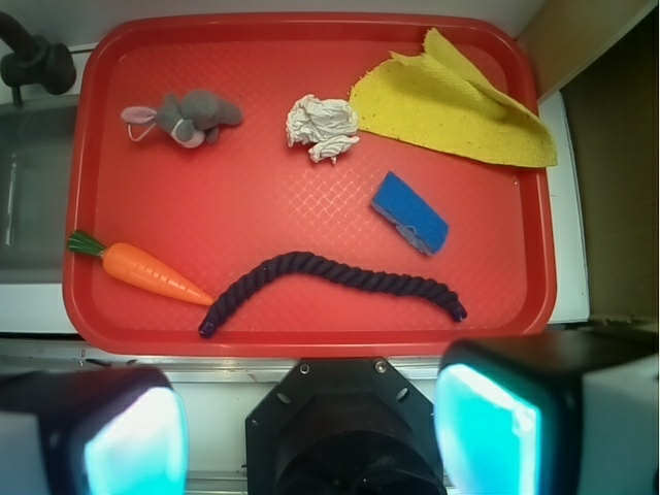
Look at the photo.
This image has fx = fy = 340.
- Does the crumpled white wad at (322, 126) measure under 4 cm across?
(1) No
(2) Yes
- (1) No
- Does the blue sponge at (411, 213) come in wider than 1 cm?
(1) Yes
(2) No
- (1) Yes
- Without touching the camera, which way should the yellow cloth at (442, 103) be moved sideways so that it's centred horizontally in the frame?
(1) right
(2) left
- (2) left
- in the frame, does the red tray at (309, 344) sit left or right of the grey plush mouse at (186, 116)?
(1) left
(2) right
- (2) right
